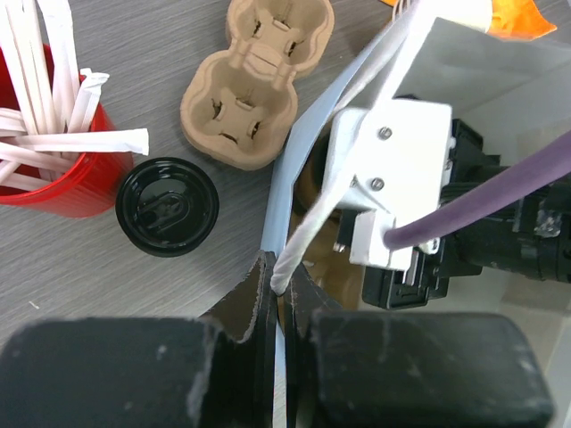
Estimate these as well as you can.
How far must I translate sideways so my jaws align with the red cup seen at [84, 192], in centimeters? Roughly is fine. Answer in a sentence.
The arm's lateral step to align the jaws with the red cup seen at [84, 192] is 15 centimeters left.
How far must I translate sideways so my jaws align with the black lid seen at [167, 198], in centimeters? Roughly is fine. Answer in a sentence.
The arm's lateral step to align the jaws with the black lid seen at [167, 198] is 11 centimeters left.
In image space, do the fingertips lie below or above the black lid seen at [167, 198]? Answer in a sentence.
The fingertips appear below the black lid seen at [167, 198] in the picture.
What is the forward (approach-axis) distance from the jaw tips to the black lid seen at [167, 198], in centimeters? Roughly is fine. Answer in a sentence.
The fingertips would come level with the black lid seen at [167, 198] after a forward move of 14 centimeters.
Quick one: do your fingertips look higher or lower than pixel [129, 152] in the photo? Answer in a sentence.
In the photo, the fingertips appear lower than pixel [129, 152].
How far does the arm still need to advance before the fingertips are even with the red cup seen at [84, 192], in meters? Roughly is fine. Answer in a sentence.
The gripper's remaining advance to be level with the red cup seen at [84, 192] is 0.10 meters.
